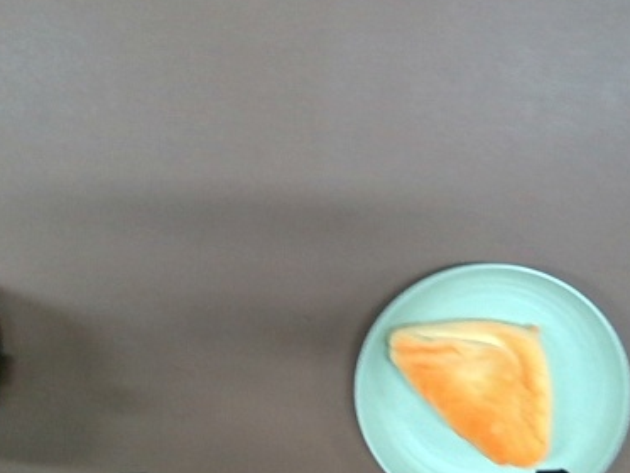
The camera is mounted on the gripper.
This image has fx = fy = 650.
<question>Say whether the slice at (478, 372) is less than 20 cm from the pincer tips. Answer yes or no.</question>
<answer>No.</answer>
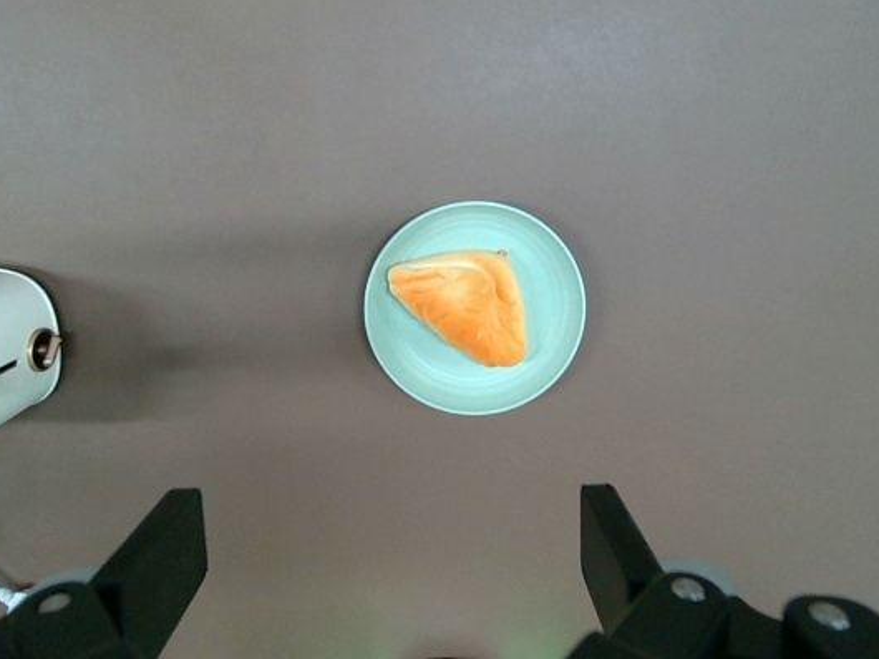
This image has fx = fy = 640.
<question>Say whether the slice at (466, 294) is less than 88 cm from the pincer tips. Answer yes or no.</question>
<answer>Yes.</answer>
